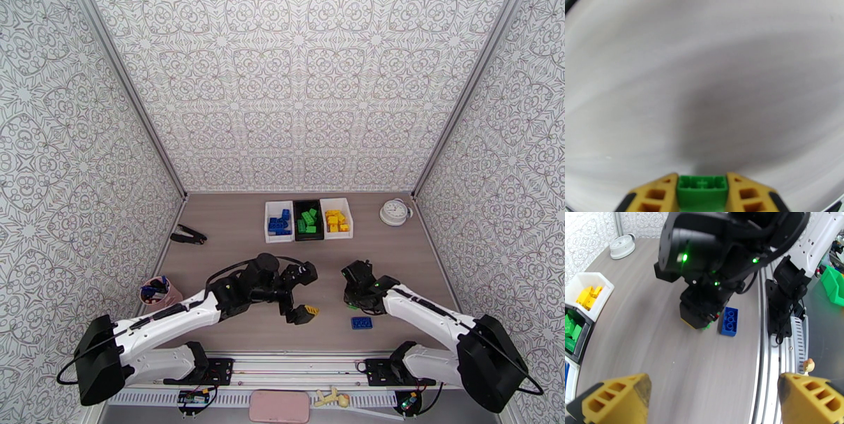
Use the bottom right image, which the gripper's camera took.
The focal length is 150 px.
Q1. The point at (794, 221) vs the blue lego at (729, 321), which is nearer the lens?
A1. point at (794, 221)

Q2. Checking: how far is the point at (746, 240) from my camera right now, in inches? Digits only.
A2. 5.2

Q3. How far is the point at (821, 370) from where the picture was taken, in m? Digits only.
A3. 0.279

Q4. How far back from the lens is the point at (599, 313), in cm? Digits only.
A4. 31.1

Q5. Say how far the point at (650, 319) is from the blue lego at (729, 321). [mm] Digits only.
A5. 182

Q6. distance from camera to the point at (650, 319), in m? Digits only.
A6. 0.324

